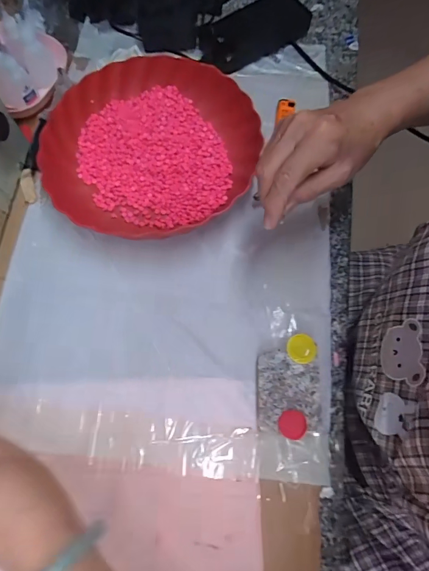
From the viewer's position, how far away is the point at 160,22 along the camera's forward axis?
1.625 ft

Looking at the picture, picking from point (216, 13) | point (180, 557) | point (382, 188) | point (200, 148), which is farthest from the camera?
point (382, 188)

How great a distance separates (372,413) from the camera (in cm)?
29.9

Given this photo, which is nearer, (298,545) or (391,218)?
(298,545)

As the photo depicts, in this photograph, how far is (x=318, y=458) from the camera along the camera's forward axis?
0.343 meters

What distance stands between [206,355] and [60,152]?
0.295 m

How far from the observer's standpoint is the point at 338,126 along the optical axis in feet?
0.893

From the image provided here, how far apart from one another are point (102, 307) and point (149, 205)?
13.1 centimetres

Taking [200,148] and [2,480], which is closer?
[2,480]

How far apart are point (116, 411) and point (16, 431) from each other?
0.301 feet

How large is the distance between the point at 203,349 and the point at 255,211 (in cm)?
17.7

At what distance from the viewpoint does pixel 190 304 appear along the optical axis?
0.393 meters

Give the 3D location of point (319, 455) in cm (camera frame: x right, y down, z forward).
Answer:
(10.2, 16.5, 34.4)

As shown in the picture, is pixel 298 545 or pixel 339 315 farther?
pixel 339 315

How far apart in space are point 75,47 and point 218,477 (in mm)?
609

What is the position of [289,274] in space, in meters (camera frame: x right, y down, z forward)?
(0.086, -0.012, 0.407)

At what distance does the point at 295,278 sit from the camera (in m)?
0.407

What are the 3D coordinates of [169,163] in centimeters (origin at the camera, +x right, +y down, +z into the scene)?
(-5.4, -14.6, 42.3)

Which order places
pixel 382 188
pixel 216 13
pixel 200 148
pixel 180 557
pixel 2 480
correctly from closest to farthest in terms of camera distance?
pixel 2 480
pixel 180 557
pixel 200 148
pixel 216 13
pixel 382 188

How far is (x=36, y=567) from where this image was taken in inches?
8.47

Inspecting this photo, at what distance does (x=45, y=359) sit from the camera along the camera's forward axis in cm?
36.4

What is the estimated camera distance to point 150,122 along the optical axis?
17.21 inches

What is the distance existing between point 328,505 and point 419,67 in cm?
42.0
